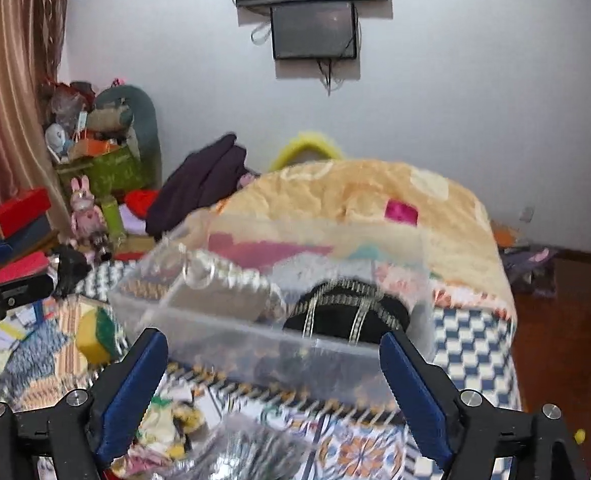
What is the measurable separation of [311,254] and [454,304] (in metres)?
0.167

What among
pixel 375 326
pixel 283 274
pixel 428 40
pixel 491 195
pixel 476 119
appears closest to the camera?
pixel 375 326

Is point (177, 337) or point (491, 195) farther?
point (491, 195)

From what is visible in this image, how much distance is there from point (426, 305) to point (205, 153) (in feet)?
3.107

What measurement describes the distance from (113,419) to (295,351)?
146mm

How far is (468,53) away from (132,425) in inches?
66.31

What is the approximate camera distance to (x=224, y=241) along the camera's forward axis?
35.9 cm

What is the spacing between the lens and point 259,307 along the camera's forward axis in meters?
0.286

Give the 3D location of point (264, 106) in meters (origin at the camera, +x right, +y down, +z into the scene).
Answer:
(-0.151, -0.690, 1.507)

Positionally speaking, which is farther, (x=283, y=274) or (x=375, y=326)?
(x=283, y=274)

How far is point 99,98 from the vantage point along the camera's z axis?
1517mm

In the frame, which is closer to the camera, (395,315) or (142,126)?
(395,315)

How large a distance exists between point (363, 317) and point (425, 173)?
0.708 meters

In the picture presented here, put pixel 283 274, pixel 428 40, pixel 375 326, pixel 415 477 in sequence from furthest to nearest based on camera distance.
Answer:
pixel 428 40 > pixel 283 274 > pixel 375 326 > pixel 415 477

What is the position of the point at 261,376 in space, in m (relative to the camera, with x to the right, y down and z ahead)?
(-0.025, 0.105, 0.226)

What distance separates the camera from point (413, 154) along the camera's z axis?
4.806ft

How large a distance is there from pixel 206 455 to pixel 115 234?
102.9cm

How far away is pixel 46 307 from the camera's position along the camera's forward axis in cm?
62.5

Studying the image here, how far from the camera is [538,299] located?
3.922 ft

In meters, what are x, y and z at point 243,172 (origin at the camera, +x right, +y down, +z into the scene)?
(-0.172, -0.227, 1.026)

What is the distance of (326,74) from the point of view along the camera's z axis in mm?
1366

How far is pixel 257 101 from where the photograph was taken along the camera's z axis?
150.0 cm

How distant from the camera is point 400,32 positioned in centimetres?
118.0
